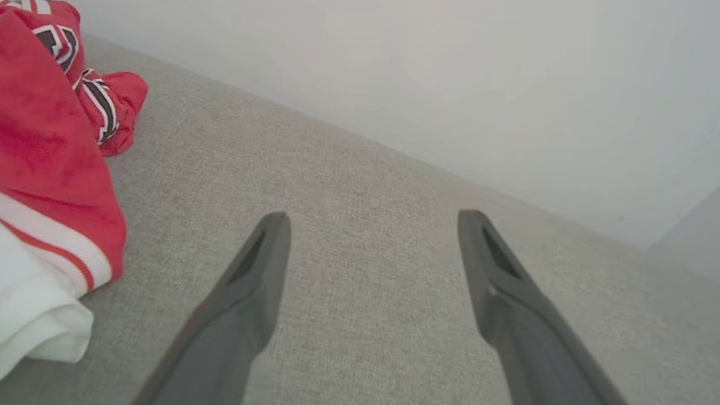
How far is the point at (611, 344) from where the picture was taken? 318 mm.
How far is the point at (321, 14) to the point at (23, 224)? 403 mm.
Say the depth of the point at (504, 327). 78 mm.
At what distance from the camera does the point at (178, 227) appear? 248 mm.
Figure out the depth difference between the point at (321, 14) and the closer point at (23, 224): 313 mm.
